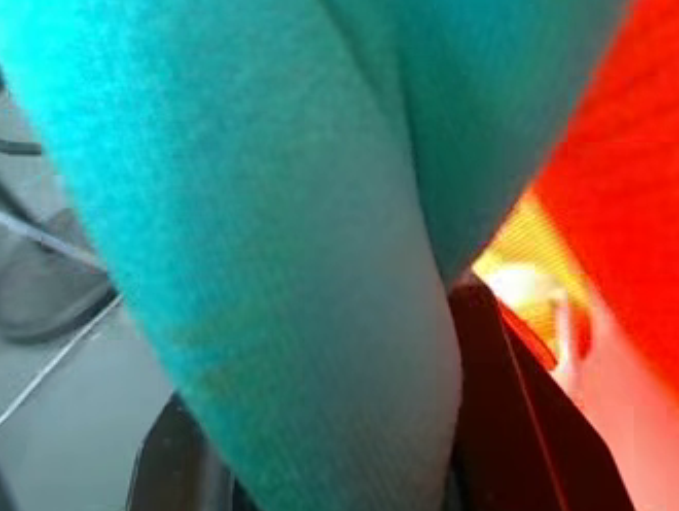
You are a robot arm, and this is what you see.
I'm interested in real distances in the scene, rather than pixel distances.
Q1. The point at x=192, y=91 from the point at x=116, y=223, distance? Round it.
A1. It's about 1 cm.

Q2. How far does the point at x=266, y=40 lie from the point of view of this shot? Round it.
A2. It's roughly 5 cm from the lens.

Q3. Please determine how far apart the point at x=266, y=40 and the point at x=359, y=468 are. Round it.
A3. It's about 3 cm.

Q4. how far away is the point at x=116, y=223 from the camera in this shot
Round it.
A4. It's about 5 cm away.

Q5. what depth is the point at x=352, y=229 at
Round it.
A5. 5 cm or so.

